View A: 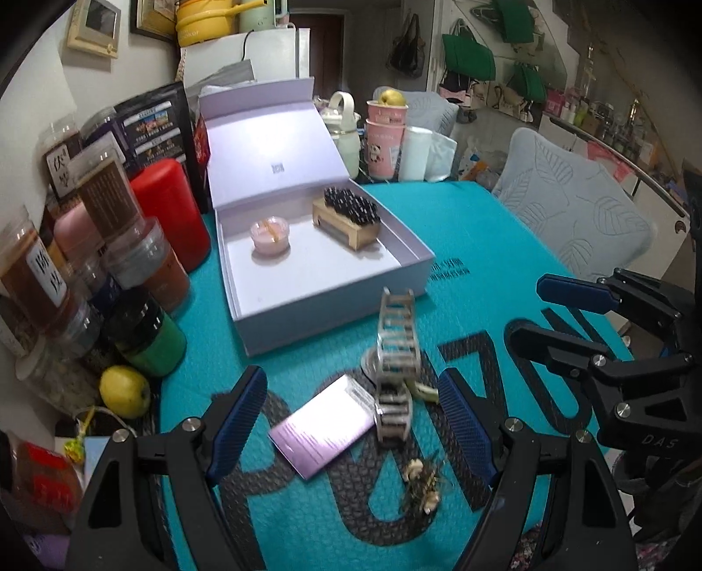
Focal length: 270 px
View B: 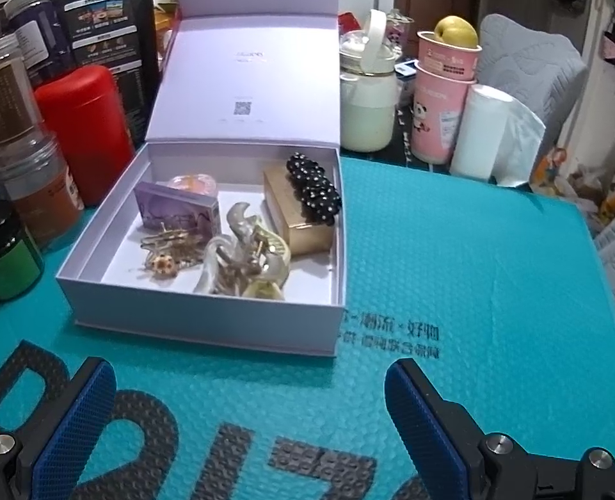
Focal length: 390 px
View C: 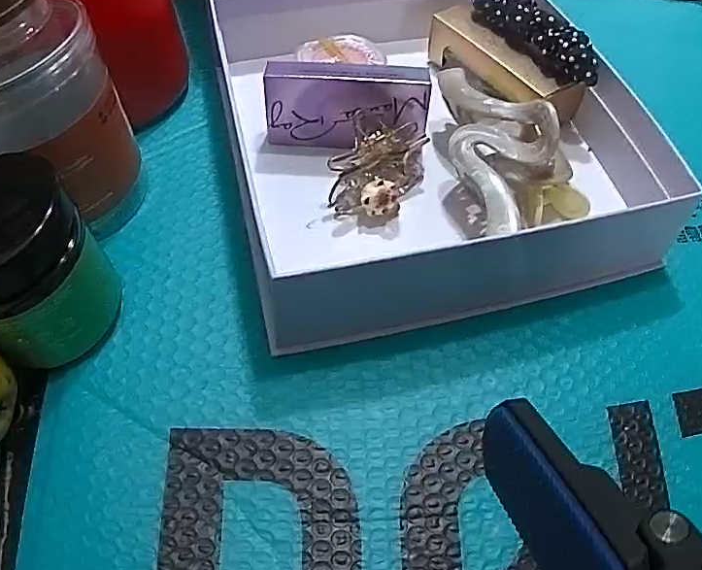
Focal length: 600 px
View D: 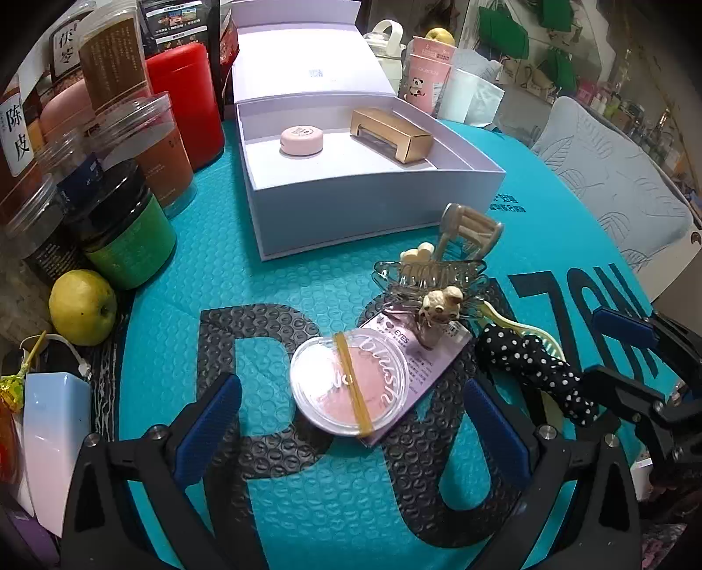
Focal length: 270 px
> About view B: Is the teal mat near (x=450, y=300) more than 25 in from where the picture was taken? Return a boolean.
false
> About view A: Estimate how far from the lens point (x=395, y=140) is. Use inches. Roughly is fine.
19 in
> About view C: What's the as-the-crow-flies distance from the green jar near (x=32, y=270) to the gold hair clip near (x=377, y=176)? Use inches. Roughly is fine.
7 in
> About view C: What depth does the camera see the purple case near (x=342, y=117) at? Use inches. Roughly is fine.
12 in
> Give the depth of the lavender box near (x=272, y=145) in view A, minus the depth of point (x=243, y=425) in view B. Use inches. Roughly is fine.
6 in
